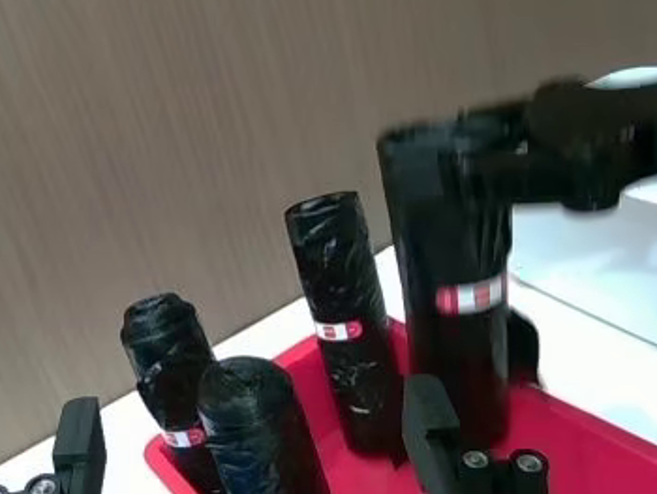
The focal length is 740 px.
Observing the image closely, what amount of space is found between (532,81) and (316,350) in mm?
429

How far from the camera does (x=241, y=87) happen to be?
1.942 feet

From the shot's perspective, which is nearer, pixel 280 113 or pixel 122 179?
pixel 122 179

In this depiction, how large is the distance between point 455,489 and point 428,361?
0.20m

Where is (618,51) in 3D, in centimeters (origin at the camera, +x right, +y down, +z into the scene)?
(31.4, -21.5, 83.8)

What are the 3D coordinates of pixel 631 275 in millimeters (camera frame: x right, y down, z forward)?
(191, 16, 507)

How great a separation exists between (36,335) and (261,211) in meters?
0.21

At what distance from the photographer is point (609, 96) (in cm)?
30.3

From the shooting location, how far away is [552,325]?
0.58 m

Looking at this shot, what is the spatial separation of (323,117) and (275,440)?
393mm

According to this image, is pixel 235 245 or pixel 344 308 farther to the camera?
pixel 235 245

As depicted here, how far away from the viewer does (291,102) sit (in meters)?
0.62

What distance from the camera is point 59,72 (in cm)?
50.4

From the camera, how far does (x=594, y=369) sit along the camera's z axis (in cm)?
52.7

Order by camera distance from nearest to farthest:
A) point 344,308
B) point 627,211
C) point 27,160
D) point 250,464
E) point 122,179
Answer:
point 250,464
point 344,308
point 627,211
point 27,160
point 122,179

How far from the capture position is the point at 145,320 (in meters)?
0.38

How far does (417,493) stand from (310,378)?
0.303 ft

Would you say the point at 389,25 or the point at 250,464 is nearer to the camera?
the point at 250,464

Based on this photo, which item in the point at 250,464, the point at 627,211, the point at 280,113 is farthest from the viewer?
the point at 280,113

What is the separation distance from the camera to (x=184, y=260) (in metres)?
0.61

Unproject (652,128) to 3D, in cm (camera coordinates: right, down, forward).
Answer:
(11.7, -4.4, 28.4)

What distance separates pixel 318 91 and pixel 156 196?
0.555 feet

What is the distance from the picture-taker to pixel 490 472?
168 mm
